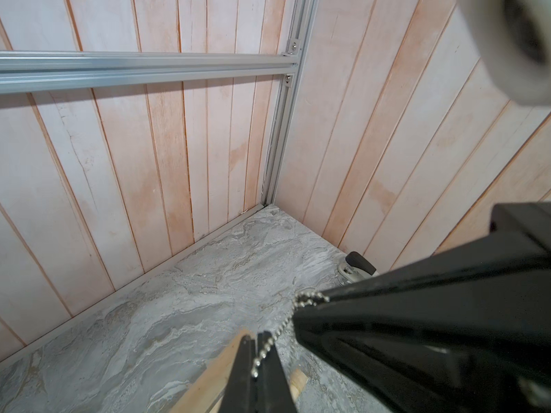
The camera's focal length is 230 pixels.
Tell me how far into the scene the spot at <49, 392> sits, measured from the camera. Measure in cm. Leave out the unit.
30.4
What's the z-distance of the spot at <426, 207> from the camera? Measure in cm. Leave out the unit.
52.6
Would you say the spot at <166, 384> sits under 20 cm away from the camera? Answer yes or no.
No
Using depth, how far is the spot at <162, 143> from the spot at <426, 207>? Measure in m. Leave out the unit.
0.546
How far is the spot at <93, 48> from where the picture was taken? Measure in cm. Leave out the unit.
26.4
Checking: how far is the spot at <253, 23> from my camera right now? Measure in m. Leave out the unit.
0.432
